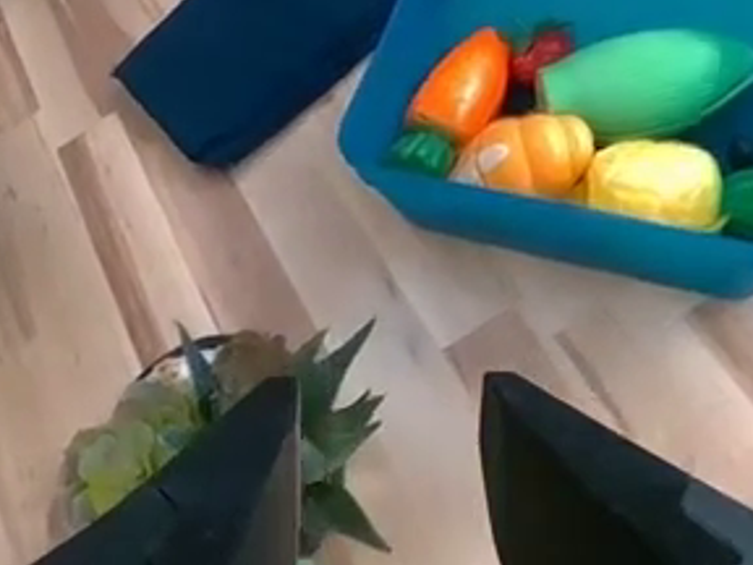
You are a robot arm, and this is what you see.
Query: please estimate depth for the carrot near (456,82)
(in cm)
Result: 39.7 centimeters
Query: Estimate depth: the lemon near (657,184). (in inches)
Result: 12.9 inches
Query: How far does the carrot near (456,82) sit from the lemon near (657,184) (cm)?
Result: 11.1 centimeters
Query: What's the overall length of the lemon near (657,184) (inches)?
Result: 2.0 inches
